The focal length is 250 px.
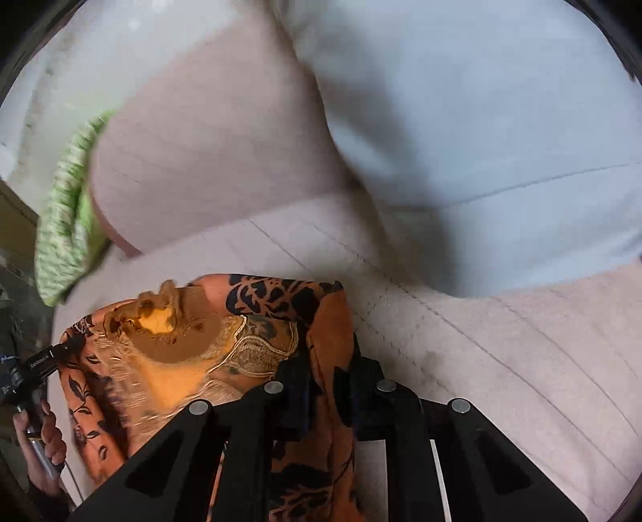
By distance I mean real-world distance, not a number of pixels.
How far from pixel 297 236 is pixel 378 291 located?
0.280 ft

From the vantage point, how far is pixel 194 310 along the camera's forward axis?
175 millimetres

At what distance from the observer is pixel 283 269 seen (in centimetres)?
19.3

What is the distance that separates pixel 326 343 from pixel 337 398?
0.024 m

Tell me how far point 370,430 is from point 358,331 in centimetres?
8.4

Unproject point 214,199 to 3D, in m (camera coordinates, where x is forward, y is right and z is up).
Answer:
(0.262, -0.130, 0.088)

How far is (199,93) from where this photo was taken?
0.566 ft

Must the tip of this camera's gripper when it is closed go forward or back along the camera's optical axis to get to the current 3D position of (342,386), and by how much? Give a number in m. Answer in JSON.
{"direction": "back", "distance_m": 0.038}

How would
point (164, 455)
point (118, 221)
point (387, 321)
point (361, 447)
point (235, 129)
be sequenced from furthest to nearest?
point (118, 221) > point (235, 129) > point (387, 321) > point (361, 447) > point (164, 455)

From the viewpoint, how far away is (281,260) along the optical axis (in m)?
0.198

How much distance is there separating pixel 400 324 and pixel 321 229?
98 mm

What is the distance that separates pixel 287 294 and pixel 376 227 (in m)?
0.084

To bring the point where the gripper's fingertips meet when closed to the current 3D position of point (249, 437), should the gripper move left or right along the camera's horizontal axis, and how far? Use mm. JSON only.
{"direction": "left", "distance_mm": 22}

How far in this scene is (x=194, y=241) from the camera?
0.269 meters

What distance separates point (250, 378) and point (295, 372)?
66 millimetres

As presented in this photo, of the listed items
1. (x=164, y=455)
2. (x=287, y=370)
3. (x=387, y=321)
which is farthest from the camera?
(x=387, y=321)

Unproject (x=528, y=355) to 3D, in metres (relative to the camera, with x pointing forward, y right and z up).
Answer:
(0.103, 0.121, -0.048)

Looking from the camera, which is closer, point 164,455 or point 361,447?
point 164,455

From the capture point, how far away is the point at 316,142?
0.658ft

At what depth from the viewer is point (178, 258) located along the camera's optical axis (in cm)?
26.6

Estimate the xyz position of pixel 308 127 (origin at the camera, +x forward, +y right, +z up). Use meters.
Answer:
(0.189, -0.014, 0.129)

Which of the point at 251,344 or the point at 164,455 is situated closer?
the point at 164,455

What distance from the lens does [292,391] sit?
3.17 inches

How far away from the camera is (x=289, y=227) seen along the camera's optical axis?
0.212 metres

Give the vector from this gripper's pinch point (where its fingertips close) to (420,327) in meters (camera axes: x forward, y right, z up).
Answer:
(0.007, 0.056, 0.005)

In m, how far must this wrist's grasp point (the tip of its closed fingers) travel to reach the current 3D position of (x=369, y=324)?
0.033

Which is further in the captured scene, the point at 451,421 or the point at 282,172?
the point at 282,172
